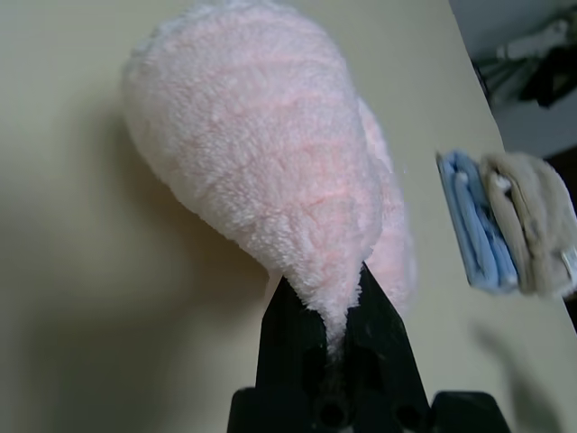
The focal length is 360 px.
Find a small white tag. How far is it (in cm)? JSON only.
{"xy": [570, 254], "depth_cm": 37.6}
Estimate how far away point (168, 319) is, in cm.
15.6
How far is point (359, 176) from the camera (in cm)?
9.8
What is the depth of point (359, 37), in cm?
40.6
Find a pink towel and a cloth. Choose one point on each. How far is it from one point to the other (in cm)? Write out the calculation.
Pink towel: at (247, 117), depth ≈ 8.8 cm
Cloth: at (489, 268), depth ≈ 37.7 cm
Offset across the image ≈ 24.0 cm
Depth offset = 37.7 - 8.8 = 28.9 cm
Distance = √(offset across the image² + depth offset²) = √(24.0² + 28.9²) = 37.6 cm
